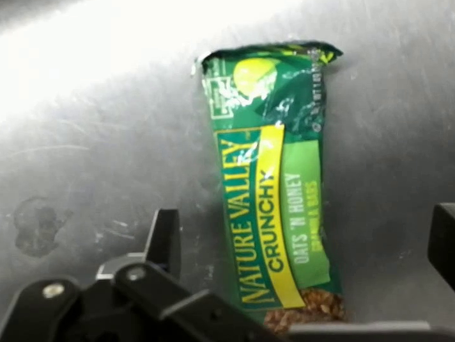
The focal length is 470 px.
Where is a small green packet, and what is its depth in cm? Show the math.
Location: (262, 79)
Opposite edges: (271, 45), (272, 309)
Size in pixels = √((272 - 271)² + (309 - 45)²) = 264 px
True size ≈ 9.3 cm
Depth = focal length × true size / size in pixels = 470 × 9.3 / 264 = 16.6 cm
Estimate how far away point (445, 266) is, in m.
0.148
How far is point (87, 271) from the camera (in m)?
0.190
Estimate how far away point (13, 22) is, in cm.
17.8
